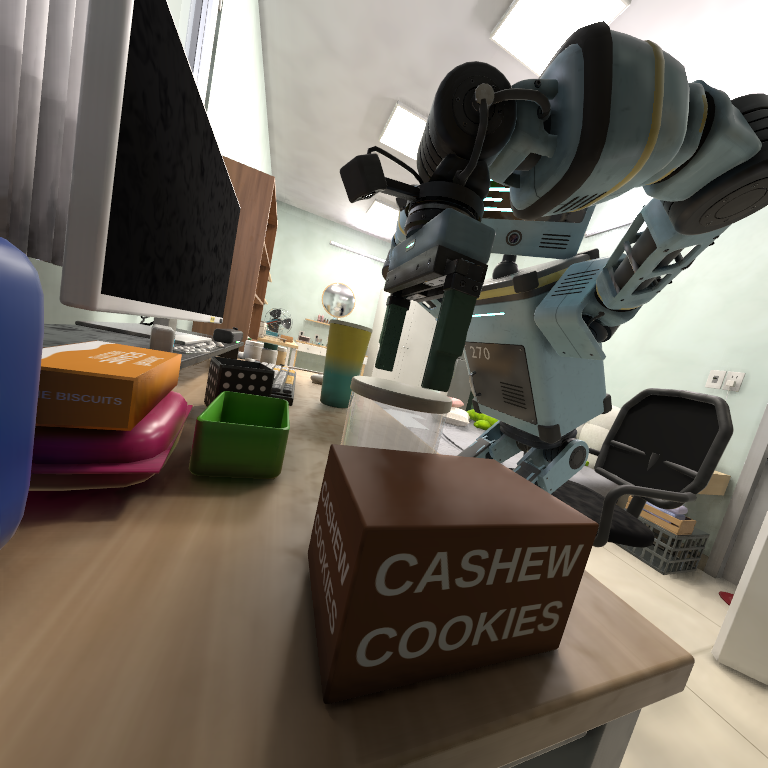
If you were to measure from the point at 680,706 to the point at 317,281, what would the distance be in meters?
5.236

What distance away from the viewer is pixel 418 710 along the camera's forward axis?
11.3cm

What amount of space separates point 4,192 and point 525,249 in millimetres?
972

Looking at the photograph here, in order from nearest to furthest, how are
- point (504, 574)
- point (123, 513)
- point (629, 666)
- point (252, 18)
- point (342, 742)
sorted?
point (342, 742), point (504, 574), point (629, 666), point (123, 513), point (252, 18)

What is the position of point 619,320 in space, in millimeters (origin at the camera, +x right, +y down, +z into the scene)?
(446, -120, 533)

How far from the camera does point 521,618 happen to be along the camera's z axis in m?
0.138

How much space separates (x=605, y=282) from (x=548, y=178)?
0.367 meters

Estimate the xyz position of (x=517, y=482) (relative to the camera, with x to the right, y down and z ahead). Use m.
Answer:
(0.085, 0.063, 0.179)

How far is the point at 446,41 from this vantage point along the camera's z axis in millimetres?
1741

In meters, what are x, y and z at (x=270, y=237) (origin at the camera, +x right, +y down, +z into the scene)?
(-0.946, -1.221, 2.344)

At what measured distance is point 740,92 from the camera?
5.442ft

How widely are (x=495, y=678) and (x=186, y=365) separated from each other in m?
0.471

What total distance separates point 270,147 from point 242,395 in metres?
4.037

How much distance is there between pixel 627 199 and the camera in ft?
8.351

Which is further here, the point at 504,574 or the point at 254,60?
the point at 254,60

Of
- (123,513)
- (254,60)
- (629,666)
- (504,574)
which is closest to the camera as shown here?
(504,574)

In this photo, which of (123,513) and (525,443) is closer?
(123,513)

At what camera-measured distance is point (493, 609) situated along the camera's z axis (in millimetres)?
130

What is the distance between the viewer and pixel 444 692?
0.398 ft

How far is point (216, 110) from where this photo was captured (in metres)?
1.408

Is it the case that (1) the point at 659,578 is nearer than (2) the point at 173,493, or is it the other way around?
(2) the point at 173,493

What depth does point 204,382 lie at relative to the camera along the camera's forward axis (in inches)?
22.03

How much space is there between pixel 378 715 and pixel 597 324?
27.14 inches
